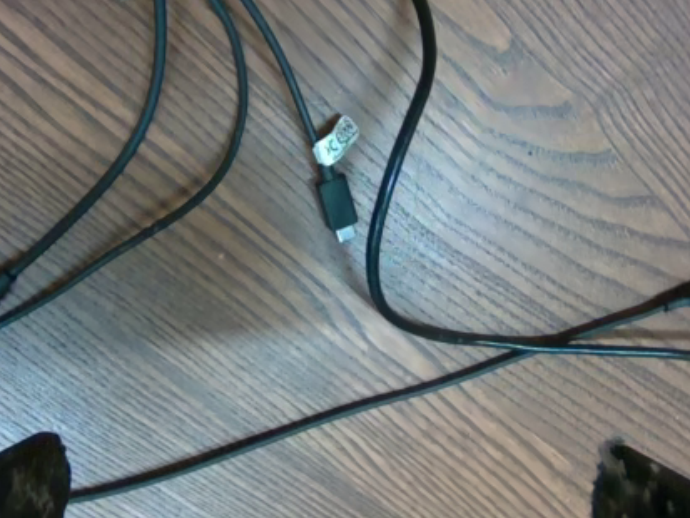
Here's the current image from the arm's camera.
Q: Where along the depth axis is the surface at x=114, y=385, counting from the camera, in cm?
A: 22.0 centimeters
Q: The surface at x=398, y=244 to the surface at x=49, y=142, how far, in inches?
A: 5.5 inches
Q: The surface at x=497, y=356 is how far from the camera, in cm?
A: 25.1 centimeters
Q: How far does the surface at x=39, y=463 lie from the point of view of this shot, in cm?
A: 8.4 centimeters
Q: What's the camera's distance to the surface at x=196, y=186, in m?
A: 0.211 meters
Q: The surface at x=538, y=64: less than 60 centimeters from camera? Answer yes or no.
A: yes
